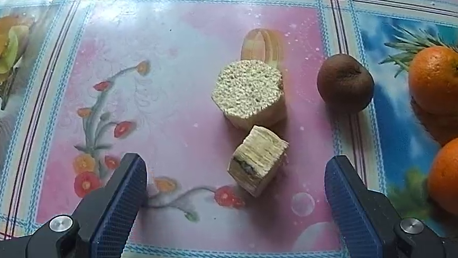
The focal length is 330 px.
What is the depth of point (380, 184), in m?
0.125
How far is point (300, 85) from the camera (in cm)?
14.8
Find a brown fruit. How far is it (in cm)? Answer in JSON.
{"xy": [346, 83], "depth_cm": 12.7}
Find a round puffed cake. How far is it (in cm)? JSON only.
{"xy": [250, 94], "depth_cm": 12.6}
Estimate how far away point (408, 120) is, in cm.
14.0
